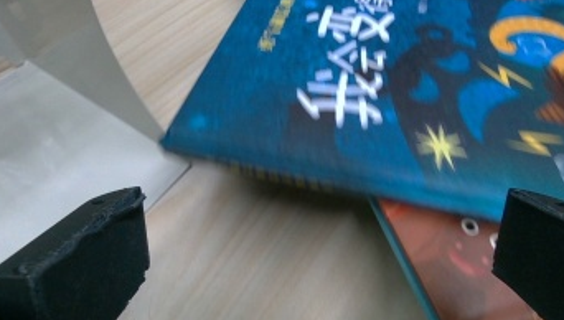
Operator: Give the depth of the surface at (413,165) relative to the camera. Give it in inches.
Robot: 4.8 inches
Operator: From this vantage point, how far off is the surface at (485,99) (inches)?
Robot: 5.5 inches
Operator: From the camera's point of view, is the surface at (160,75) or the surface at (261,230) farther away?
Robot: the surface at (160,75)
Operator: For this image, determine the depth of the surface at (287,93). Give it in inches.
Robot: 5.7 inches
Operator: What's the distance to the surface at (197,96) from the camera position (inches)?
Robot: 5.8 inches
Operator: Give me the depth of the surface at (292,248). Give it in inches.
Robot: 6.1 inches
